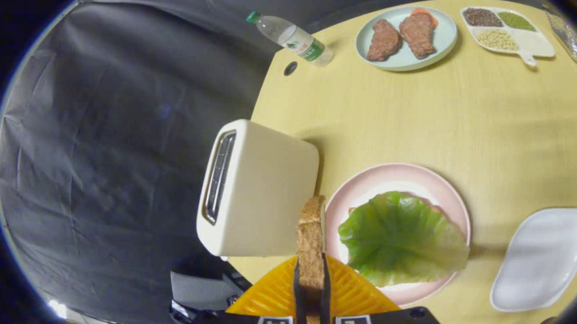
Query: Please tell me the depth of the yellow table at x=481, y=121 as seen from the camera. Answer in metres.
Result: It's 0.187 m away.
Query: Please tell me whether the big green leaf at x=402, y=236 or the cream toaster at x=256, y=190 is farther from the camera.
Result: My answer is the cream toaster.
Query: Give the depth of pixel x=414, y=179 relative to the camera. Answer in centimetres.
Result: Estimated at 23.2 cm.
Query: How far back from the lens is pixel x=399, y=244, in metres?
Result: About 0.214 m.
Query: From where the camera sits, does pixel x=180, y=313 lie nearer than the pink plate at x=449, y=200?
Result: No.
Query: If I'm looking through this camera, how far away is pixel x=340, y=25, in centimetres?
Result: Roughly 48.8 cm.
